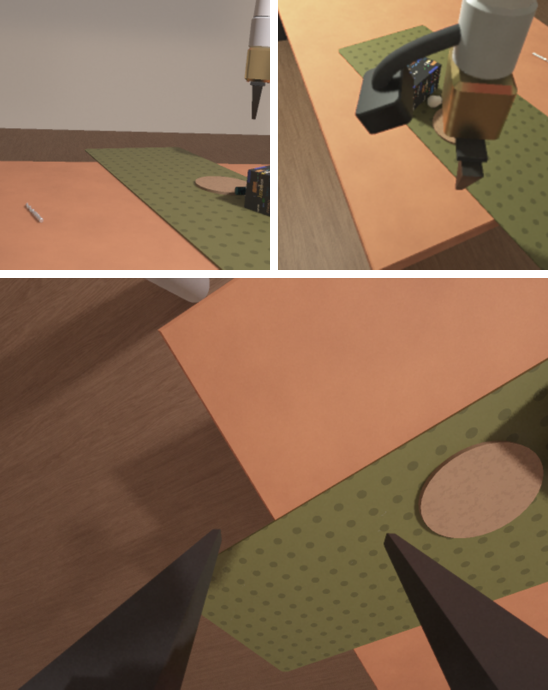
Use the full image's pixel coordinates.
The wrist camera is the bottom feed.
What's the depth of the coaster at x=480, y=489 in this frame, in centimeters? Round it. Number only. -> 18
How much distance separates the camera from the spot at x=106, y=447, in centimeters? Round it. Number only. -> 85
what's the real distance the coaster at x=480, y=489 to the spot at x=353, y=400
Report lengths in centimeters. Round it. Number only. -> 12
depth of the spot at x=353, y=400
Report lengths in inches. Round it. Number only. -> 6
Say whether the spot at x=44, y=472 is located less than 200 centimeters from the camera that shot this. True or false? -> True
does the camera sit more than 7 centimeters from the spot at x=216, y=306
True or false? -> True
